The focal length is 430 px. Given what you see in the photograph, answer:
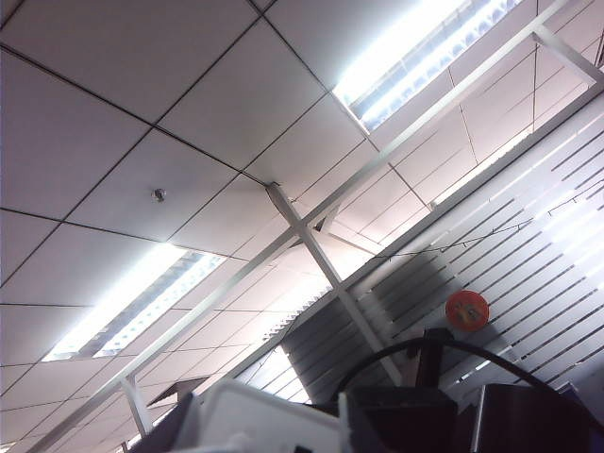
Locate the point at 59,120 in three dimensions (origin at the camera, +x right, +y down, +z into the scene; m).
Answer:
(-0.800, -0.343, 1.378)

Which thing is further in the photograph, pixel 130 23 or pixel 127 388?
pixel 127 388

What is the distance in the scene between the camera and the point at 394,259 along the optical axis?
6.376 feet

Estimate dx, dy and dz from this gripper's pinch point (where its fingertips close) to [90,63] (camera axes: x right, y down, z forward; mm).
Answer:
(-650, -530, 1197)

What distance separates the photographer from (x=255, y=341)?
3.706 metres

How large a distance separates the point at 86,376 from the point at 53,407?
1.232 feet

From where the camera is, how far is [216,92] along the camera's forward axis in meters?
1.613

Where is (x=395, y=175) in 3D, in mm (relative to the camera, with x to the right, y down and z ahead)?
(571, -351, 2856)

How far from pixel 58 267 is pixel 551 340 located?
2035 mm

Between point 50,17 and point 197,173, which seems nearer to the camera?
point 50,17

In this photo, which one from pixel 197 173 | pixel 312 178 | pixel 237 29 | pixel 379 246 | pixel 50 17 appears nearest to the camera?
pixel 50 17

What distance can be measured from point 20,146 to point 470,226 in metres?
1.690

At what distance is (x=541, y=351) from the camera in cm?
160.3

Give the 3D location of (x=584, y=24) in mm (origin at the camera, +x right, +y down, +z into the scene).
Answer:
(1587, -1179, 2476)

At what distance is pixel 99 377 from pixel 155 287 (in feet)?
3.306

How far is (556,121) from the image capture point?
1749 mm

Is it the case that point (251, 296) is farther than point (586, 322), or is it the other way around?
point (251, 296)

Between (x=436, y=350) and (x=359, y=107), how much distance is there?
6.616 feet

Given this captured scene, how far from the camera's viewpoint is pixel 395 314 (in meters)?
1.887

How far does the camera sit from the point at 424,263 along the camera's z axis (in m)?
1.881

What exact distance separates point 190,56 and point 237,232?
1.145 m

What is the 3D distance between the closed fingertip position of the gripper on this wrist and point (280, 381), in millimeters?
2080

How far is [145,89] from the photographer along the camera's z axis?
144.8 cm

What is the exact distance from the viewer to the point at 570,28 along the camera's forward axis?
243.8 cm

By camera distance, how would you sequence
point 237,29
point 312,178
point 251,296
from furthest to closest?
1. point 251,296
2. point 312,178
3. point 237,29

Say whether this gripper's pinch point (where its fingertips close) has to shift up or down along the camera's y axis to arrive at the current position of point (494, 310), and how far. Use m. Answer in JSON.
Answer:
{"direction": "down", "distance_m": 0.289}

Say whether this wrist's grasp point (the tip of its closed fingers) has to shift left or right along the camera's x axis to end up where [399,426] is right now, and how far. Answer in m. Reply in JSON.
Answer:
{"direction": "right", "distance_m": 0.046}
